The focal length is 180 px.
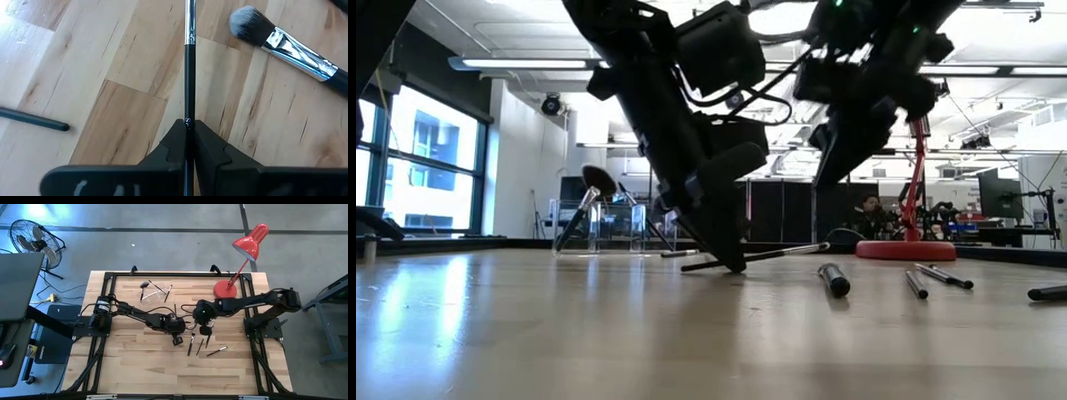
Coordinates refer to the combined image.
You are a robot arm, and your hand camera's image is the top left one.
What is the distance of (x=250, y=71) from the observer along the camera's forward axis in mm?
108

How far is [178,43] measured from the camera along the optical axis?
0.108m

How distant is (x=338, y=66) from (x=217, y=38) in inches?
3.13

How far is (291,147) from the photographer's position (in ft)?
0.341

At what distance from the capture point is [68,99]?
0.100 m

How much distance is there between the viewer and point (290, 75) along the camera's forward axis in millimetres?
109

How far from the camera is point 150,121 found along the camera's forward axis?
4.00 inches

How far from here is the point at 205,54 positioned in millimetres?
108

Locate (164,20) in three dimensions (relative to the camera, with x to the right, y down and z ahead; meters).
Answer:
(-0.007, -0.049, 0.109)

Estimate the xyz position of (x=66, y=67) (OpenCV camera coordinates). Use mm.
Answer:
(-64, -19, 102)

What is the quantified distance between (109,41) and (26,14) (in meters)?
0.053

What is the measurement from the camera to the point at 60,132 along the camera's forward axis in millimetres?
98

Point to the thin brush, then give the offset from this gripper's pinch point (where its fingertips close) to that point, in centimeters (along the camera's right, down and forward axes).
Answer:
(189, 65), offset (-0.2, -3.8, -1.1)

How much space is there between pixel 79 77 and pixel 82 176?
8.3cm

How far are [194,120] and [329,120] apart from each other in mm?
85
